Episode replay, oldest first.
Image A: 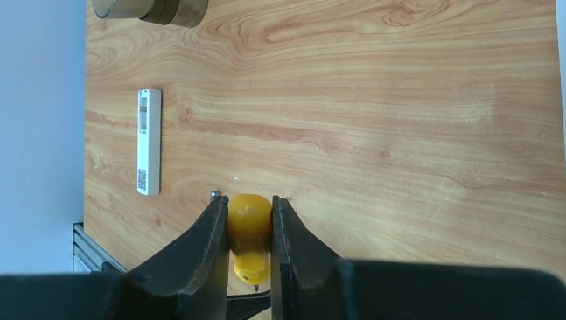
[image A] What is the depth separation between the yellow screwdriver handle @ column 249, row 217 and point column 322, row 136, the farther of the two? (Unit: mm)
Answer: About 191 millimeters.
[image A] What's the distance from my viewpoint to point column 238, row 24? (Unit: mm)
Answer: Depth: 393 millimeters.
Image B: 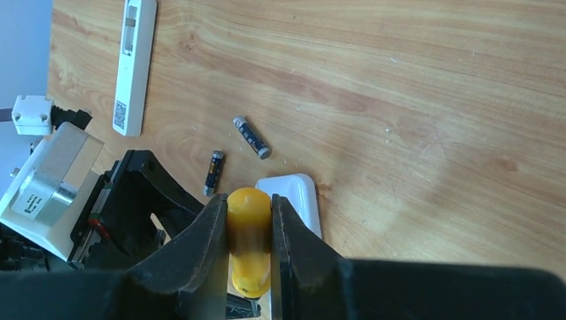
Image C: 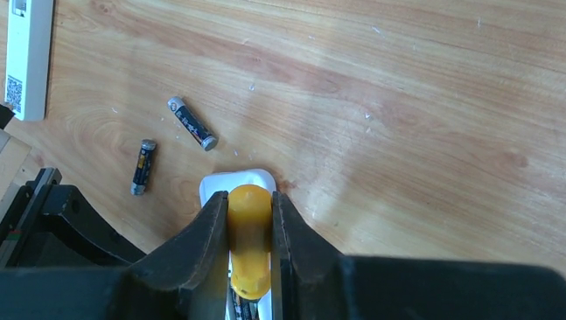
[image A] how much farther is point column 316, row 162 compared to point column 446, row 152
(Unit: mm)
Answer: About 75 millimeters further away.
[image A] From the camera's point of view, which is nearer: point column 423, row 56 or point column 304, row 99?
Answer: point column 423, row 56
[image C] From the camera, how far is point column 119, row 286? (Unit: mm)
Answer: That's 34 millimeters.
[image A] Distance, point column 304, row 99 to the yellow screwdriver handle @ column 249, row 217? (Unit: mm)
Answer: The distance is about 218 millimeters.
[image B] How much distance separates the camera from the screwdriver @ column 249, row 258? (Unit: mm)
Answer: I'd estimate 132 millimeters.
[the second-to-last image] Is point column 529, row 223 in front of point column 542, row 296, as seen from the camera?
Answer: no
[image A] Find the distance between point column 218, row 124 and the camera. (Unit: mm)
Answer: Point column 218, row 124 sits about 423 millimeters away.
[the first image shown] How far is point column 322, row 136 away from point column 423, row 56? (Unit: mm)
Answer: It's about 99 millimeters.
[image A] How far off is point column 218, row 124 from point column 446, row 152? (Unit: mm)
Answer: Straight line: 250 millimeters.
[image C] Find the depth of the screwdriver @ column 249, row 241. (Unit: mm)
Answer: About 127 millimeters.
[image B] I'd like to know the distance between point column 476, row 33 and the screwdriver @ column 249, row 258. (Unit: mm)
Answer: approx 160 millimeters
